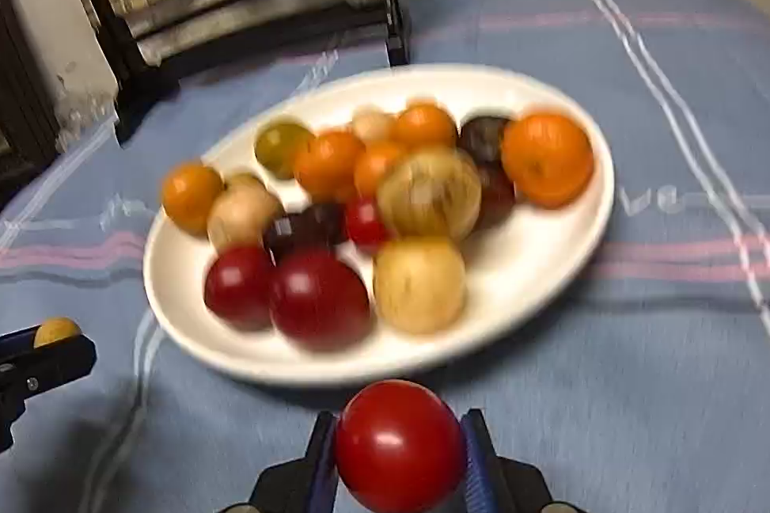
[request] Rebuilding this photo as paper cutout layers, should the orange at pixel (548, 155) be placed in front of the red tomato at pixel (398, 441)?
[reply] no
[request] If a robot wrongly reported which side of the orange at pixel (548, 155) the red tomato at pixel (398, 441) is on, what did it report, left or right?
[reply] right
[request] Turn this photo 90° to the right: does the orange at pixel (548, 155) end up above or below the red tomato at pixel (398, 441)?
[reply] below
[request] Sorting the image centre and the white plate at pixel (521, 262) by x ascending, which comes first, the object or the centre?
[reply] the centre
